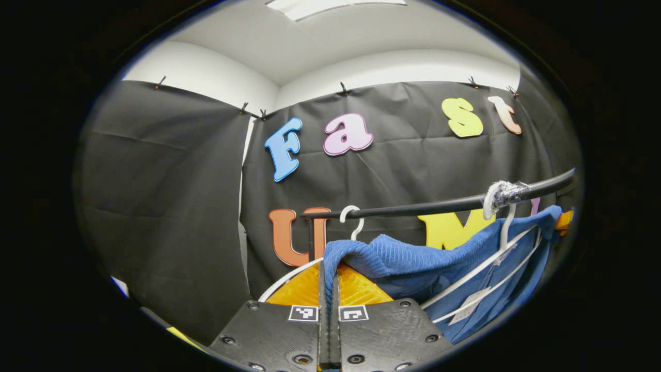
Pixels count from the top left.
**How far is pixel (280,278) from me, looking through this camera? Measure in centimetres. Tell me briefly.**
Roughly 62.6 cm from the viewpoint.

**How far is pixel (407,76) from me, looking through this camera? Measure in centimetres. Tell me briefly.**
Roughly 87.6 cm from the viewpoint.

**How far is pixel (244,93) from me, looking through this camera? Measure in centimetres. Tell me briefly.**
Roughly 116.8 cm from the viewpoint.

